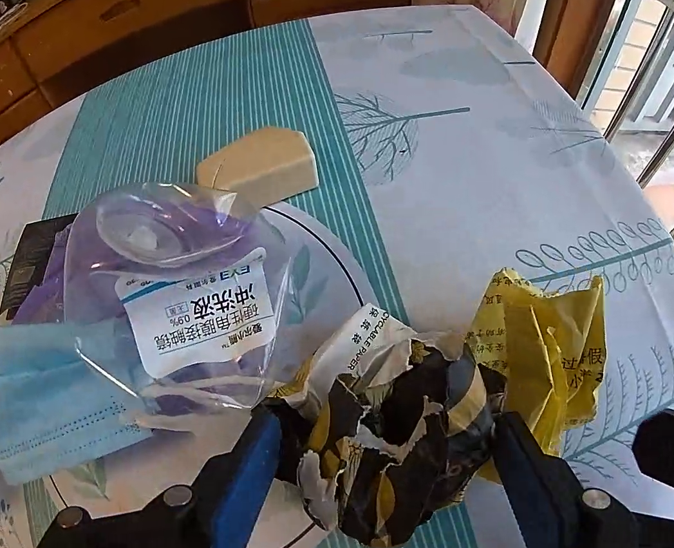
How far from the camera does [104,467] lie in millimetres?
147

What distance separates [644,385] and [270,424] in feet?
0.556

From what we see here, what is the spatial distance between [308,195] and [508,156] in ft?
0.390

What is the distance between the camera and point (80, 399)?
118 mm

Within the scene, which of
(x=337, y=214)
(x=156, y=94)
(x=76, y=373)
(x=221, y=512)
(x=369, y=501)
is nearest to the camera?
(x=221, y=512)

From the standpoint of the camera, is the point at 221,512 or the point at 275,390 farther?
the point at 275,390

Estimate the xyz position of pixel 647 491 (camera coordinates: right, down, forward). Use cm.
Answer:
(13.9, 9.5, 11.7)

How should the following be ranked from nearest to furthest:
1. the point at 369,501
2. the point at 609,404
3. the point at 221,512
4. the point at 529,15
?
the point at 221,512, the point at 369,501, the point at 609,404, the point at 529,15

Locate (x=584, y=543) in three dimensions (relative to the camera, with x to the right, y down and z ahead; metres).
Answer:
(0.047, 0.051, 0.052)

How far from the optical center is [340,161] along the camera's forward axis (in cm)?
21.8

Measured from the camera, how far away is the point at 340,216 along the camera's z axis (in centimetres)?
19.9

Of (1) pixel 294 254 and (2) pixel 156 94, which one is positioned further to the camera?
(2) pixel 156 94

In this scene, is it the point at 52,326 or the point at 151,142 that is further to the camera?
the point at 151,142

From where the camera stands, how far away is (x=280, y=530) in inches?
5.17

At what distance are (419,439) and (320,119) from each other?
20.3 centimetres

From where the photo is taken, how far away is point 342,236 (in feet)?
0.634

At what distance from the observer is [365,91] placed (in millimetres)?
250

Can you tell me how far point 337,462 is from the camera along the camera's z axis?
9.8 cm

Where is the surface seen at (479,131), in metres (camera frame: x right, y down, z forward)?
(0.086, -0.091, 0.225)

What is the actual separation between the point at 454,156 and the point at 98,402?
21.3 centimetres

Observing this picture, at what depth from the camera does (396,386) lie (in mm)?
107

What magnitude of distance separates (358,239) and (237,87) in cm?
16.8

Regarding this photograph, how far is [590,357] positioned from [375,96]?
0.683 ft
